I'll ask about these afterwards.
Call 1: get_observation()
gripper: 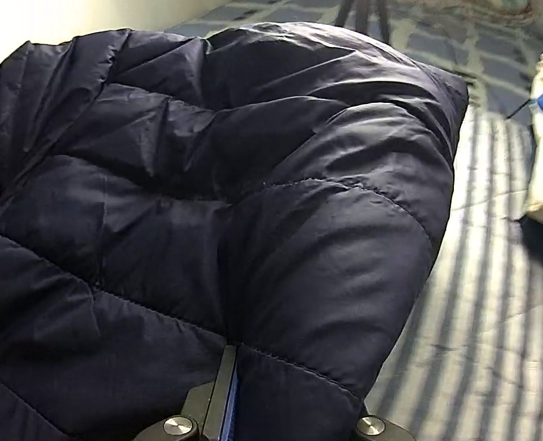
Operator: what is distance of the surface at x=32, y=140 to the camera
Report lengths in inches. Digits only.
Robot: 7.8
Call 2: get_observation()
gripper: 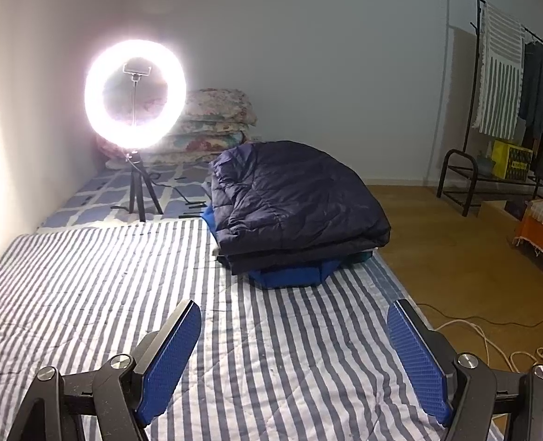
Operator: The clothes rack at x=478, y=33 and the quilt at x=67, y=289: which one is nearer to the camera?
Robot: quilt
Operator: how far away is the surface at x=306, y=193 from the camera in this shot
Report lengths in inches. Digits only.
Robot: 17.7
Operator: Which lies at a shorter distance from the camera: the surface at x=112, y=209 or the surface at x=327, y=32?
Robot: surface at x=112, y=209
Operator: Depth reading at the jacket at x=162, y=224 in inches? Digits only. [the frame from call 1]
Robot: 6.3
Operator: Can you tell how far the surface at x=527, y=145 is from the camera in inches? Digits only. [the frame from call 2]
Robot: 54.3
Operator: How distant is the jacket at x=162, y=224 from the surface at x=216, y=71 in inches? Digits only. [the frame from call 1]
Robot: 4.2
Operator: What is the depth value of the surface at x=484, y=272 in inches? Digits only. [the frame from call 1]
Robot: 8.7
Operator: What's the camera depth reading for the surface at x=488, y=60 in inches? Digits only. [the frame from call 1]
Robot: 21.2
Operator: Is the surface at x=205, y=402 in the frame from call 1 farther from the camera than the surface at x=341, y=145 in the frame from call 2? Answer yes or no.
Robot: no
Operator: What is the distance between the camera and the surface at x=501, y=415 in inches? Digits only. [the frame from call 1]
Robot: 6.1
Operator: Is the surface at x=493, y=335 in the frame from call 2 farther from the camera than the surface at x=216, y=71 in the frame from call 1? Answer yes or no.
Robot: yes
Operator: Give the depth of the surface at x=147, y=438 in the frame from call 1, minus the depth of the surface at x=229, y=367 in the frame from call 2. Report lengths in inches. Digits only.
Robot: -9.7
